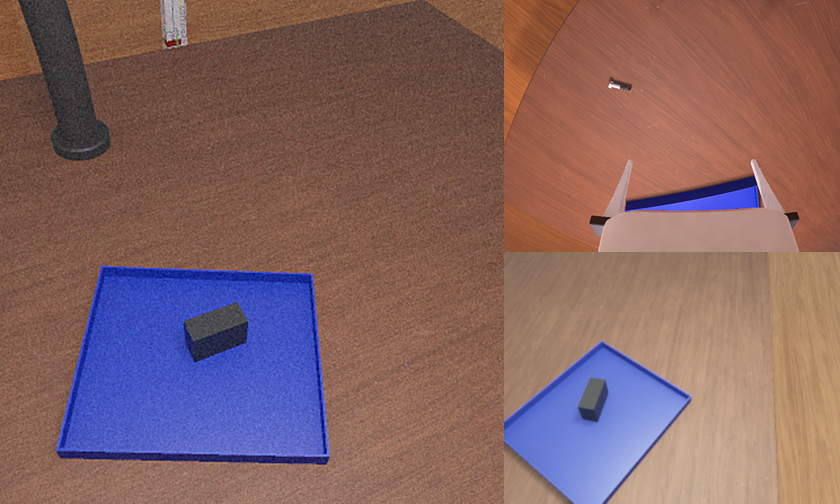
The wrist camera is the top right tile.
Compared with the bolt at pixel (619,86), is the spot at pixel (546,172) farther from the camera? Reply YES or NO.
YES

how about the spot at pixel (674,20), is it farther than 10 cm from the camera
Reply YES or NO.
YES

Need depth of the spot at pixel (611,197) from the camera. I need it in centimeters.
about 38.9 cm

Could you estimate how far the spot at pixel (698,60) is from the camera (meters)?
about 0.234 m

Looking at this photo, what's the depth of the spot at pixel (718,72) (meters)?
about 0.242 m

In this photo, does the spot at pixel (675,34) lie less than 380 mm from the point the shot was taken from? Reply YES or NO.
YES

